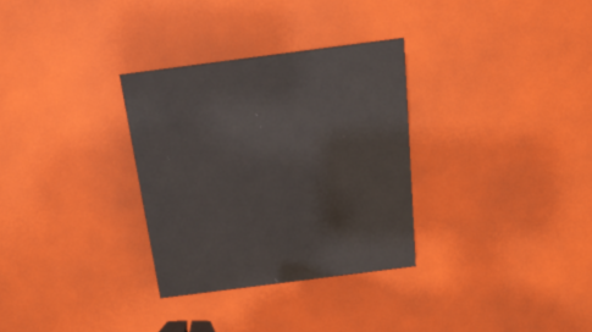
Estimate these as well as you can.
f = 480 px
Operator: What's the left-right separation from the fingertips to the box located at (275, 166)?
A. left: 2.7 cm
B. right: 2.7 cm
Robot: B.
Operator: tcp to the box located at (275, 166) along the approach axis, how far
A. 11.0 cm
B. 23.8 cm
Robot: A.
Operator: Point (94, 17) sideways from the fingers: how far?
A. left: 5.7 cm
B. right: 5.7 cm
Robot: A.
